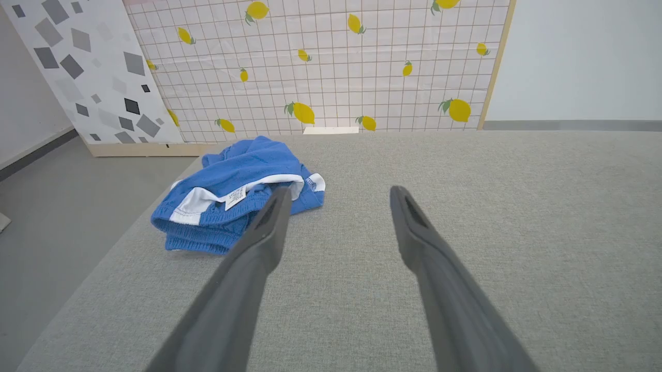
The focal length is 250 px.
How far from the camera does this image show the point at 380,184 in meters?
0.346

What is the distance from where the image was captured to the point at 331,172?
1.243ft

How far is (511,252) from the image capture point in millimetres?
246

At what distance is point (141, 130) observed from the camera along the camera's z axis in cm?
111.9

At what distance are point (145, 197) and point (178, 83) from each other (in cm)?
46.7

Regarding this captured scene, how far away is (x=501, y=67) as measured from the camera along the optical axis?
38.83 inches

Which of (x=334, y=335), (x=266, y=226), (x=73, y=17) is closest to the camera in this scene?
(x=266, y=226)

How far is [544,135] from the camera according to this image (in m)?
0.448

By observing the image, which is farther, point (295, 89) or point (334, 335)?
point (295, 89)

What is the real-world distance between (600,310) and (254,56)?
3.292 ft

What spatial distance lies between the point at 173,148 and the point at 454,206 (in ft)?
4.054

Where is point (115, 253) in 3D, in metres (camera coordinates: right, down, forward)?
(-0.274, 0.099, 0.314)

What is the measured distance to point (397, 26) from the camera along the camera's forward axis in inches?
31.12

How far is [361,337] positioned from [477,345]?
0.591 feet

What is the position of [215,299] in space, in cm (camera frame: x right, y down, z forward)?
(-2.7, 3.0, 6.0)

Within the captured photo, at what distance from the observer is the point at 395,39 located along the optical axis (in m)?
0.812

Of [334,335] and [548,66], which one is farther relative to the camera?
[548,66]

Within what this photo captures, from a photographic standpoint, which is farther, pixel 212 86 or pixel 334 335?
pixel 212 86

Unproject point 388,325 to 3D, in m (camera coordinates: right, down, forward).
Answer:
(0.049, 0.125, 0.209)

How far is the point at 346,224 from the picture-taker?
295 millimetres

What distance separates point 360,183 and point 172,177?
100.6cm

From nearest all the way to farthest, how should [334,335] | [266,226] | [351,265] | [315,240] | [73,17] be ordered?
[266,226] < [334,335] < [351,265] < [315,240] < [73,17]

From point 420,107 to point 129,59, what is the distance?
3.649 feet
